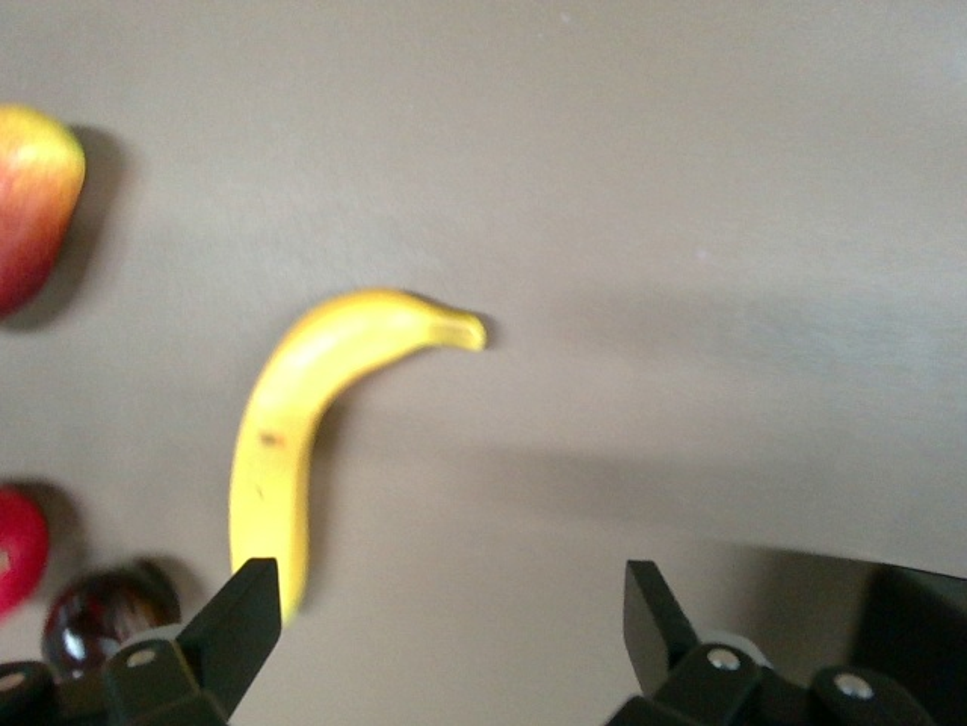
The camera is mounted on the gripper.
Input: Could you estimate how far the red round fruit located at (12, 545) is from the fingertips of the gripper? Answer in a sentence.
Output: Distance from the claw tips to the red round fruit located at (12, 545) is estimated at 25.8cm.
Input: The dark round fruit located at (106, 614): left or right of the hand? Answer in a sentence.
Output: The side of the gripper that the dark round fruit located at (106, 614) is on is the left.
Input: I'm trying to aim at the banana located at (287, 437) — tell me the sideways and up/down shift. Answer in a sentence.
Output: Lining up the fingers on the banana located at (287, 437) means moving them 8.3cm left and 2.1cm up.
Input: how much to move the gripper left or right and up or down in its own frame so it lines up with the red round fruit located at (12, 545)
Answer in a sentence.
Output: To center the red round fruit located at (12, 545) on the tool axis, the gripper moves 22.5cm left and 3.5cm down.
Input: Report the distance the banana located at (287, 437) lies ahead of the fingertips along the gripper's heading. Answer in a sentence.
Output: Looking down the gripper's axis, the fingertips are behind the banana located at (287, 437) by 10.9cm.
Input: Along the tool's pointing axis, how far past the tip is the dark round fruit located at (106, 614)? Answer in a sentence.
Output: Measured along the approach axis, the fingertips are short of the dark round fruit located at (106, 614) by 10.9cm.
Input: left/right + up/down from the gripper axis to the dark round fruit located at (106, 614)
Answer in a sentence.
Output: To center the dark round fruit located at (106, 614) on the tool axis, the gripper moves 17.4cm left and 6.6cm down.
